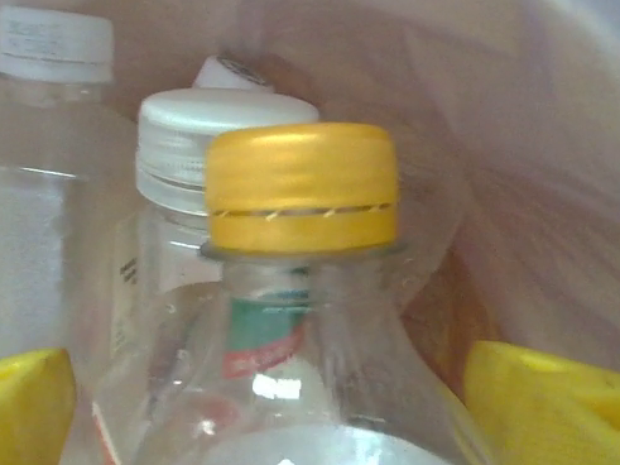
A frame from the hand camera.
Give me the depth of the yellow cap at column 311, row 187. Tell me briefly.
The camera is 0.076 metres from the yellow cap at column 311, row 187.
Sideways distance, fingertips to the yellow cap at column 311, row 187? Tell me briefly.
From here, 0.006 metres right.
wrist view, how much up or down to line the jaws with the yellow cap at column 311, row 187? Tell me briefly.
That's 0.039 metres up, gripper frame.
